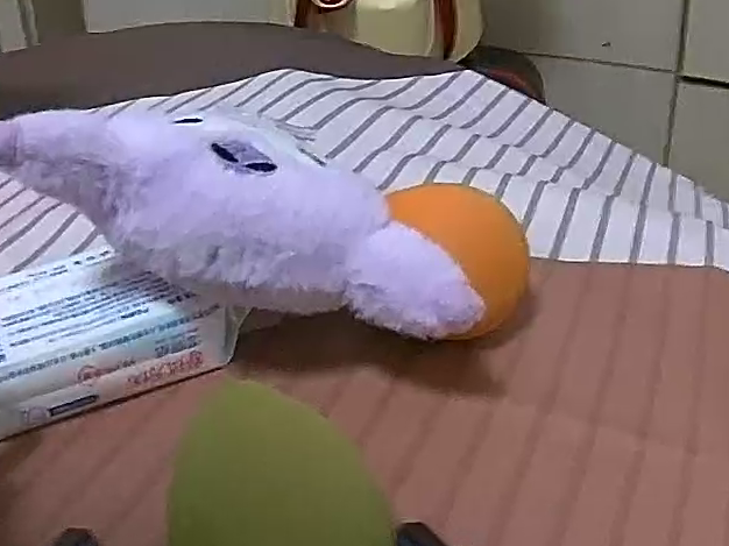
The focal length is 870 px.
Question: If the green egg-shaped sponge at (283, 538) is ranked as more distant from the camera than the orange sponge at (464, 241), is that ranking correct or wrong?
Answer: wrong

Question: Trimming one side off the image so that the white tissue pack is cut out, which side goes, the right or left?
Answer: left

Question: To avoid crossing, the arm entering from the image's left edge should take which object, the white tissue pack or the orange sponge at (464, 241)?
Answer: the white tissue pack

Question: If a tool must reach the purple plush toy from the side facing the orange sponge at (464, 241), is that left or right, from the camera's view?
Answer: right

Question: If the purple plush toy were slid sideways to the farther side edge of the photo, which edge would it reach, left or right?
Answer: right

